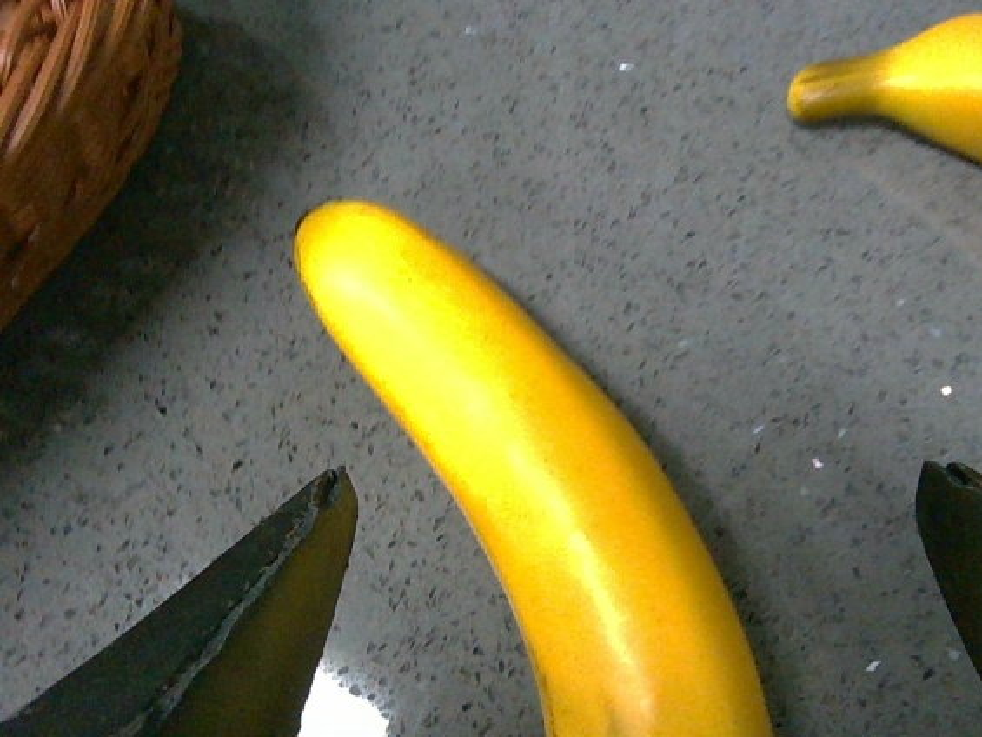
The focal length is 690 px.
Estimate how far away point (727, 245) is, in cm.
18.9
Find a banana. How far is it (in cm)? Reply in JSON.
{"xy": [619, 598], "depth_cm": 11.4}
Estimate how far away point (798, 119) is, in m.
0.204
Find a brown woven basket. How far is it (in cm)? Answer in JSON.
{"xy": [91, 32], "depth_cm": 14.1}
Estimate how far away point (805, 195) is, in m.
0.194
